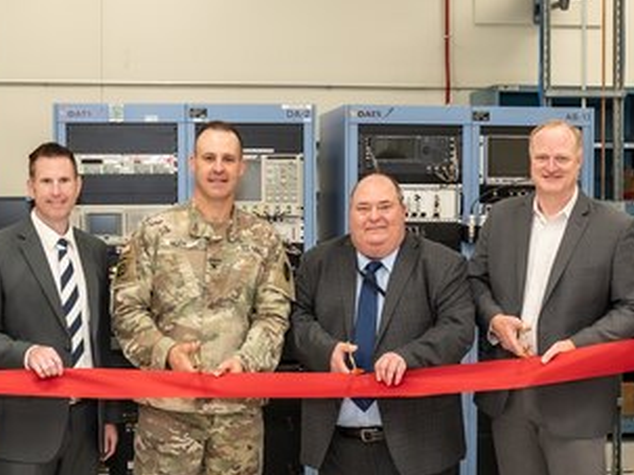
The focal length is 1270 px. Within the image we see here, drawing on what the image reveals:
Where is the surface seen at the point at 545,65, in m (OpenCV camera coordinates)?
(1.25, -0.93, 7.08)

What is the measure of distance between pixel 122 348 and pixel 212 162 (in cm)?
65

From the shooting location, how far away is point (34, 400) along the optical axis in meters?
3.70

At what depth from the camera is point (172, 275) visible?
3.88 metres

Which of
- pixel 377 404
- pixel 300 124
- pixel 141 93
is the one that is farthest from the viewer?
pixel 141 93

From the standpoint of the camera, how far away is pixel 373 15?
9607 millimetres

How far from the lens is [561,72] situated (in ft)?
32.6

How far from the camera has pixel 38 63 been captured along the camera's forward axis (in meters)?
9.32

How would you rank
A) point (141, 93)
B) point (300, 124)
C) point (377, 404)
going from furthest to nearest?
point (141, 93) > point (300, 124) > point (377, 404)

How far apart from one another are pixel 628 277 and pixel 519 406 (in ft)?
1.70

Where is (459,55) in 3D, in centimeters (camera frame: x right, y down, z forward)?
(106, -135, 967)

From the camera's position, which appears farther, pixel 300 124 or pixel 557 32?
pixel 557 32

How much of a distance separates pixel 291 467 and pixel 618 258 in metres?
2.36

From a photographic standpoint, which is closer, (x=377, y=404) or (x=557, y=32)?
(x=377, y=404)

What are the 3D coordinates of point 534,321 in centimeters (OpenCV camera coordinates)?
(67, 26, 391)

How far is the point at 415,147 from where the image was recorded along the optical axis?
19.0 ft

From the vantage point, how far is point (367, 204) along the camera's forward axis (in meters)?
3.89

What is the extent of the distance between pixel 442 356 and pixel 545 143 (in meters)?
0.71

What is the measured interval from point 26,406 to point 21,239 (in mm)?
493

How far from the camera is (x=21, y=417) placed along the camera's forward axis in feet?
12.1

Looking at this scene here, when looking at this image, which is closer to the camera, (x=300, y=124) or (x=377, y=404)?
(x=377, y=404)

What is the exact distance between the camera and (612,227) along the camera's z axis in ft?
12.7

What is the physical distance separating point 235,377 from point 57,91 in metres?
5.96
